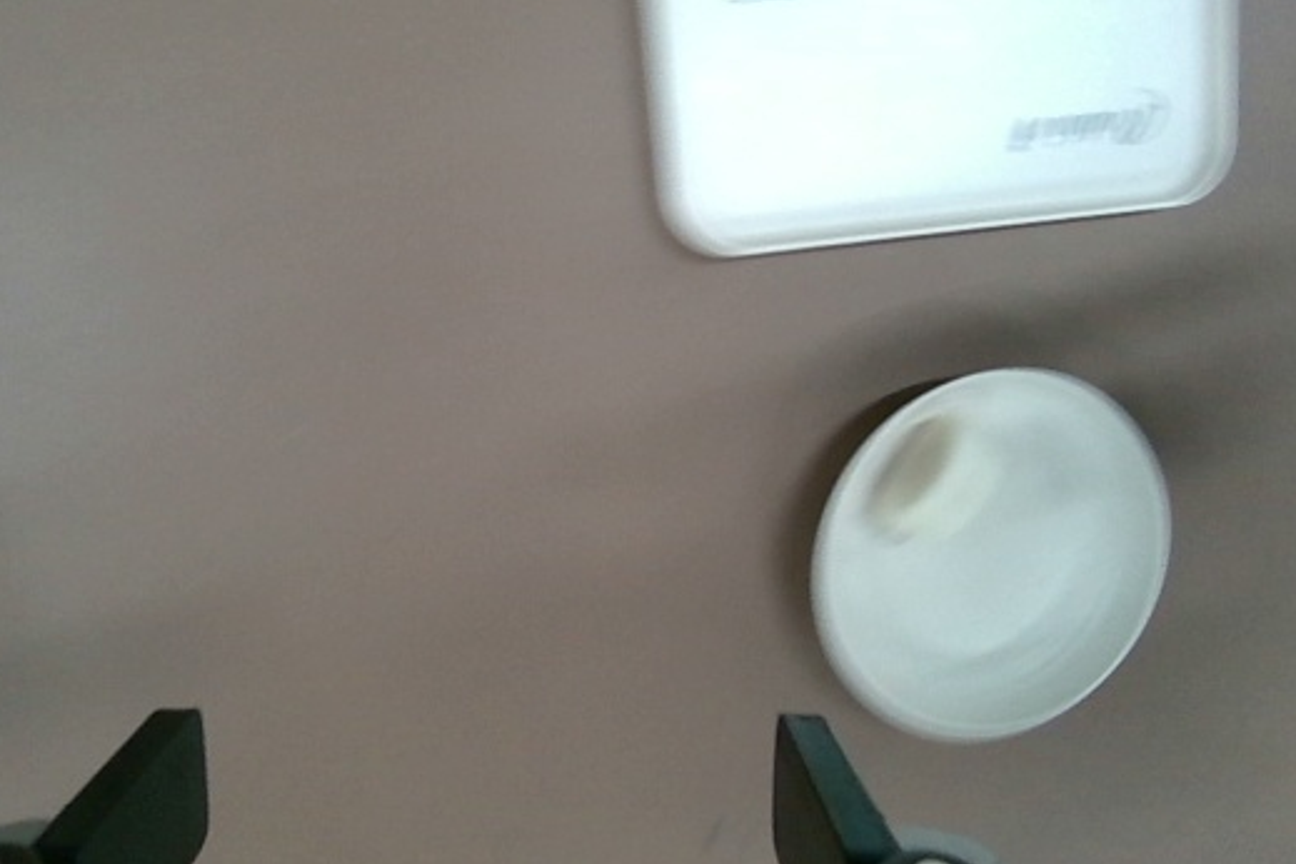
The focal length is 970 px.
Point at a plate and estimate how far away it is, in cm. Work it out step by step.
Pixel: (1030, 605)
Endpoints: (852, 692), (1128, 417)
Span in pixels = √((1128 - 852)² + (692 - 417)²) = 390 px
Real span ≈ 20.5 cm
Depth = focal length × real span / span in pixels = 970 × 20.5 / 390 = 51.0 cm
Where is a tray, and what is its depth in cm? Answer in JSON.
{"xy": [942, 21], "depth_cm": 48.7}
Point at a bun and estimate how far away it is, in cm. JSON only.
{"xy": [922, 483], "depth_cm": 52.0}
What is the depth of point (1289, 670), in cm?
57.4
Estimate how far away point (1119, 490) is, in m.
0.52
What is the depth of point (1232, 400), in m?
0.54
